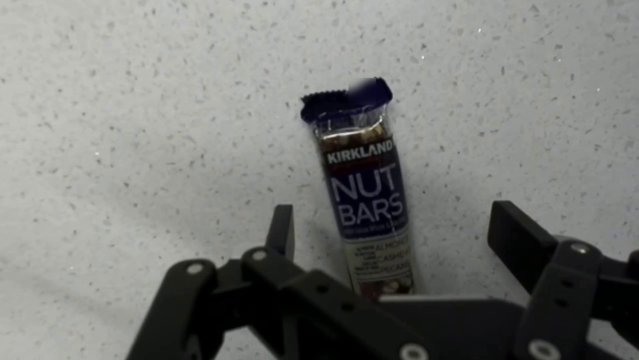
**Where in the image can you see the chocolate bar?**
column 370, row 208

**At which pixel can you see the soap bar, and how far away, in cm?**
Can't see any soap bar

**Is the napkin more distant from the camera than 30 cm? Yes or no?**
Not in frame

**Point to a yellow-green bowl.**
Not in the image

